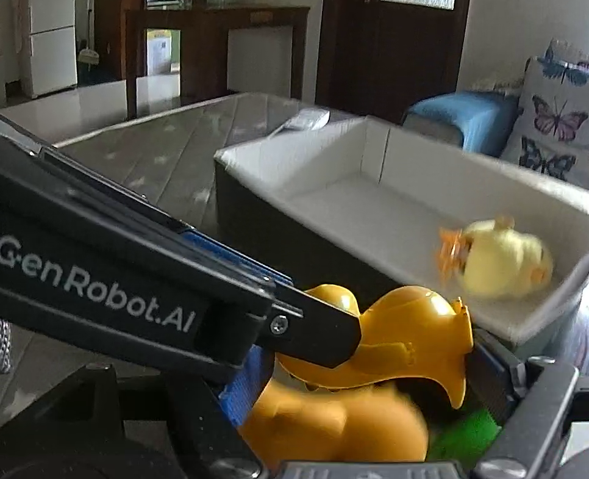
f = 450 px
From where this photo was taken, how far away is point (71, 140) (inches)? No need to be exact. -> 25 inches
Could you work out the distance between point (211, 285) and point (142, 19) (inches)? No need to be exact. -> 109 inches
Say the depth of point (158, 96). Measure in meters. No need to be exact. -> 3.64 meters
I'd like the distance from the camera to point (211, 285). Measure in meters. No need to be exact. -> 0.07 meters
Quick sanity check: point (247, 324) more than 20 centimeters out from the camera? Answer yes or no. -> No
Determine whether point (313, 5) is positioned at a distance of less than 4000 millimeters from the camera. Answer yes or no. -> Yes
